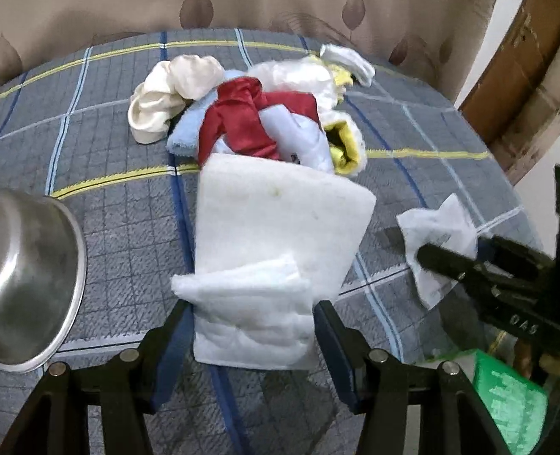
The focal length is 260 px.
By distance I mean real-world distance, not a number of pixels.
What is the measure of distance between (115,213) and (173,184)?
0.044 meters

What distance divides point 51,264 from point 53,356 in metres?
0.052

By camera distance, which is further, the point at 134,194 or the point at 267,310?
the point at 134,194

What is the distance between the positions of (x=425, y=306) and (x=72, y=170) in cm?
27.7

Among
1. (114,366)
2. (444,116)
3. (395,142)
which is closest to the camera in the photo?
(114,366)

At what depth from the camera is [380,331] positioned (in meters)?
0.140

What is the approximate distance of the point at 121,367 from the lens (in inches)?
2.40

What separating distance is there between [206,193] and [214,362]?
0.258 feet

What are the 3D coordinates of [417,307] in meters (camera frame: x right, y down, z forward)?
(0.097, 0.054, 0.156)

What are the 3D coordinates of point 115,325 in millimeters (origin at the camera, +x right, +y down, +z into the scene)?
(-84, 51, 107)

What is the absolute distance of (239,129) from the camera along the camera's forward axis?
12.6cm

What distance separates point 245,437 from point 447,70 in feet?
2.152

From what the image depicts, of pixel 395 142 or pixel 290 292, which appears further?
pixel 395 142

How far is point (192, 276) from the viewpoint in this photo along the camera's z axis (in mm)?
98

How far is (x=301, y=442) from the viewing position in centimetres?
9.8

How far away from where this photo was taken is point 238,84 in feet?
0.401

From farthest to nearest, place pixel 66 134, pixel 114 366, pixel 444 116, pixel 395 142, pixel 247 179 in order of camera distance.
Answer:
1. pixel 444 116
2. pixel 395 142
3. pixel 66 134
4. pixel 247 179
5. pixel 114 366

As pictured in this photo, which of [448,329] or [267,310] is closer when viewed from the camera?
[267,310]

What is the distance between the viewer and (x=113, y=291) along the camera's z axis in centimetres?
11.6

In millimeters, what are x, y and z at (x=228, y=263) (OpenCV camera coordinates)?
(-20, 14, 100)

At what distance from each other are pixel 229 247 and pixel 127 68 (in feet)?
0.898

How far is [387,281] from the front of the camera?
163 mm

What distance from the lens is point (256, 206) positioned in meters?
0.095
